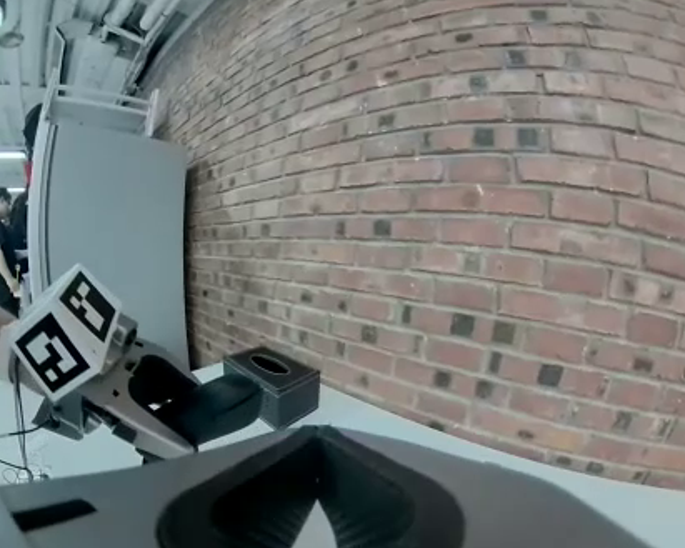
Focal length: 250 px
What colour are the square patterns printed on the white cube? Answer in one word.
Black
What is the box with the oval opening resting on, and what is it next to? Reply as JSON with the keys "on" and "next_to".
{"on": "white table", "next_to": "brick wall"}
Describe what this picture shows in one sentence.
A gripper with a marker-covered cube on it is near a dark box with an oval opening on a white surface, beside a brick wall, with people partly visible at the far left.
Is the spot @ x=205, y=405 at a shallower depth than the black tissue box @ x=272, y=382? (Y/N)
Y
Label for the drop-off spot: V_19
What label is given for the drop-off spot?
V_19
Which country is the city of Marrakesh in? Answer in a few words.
Morocco
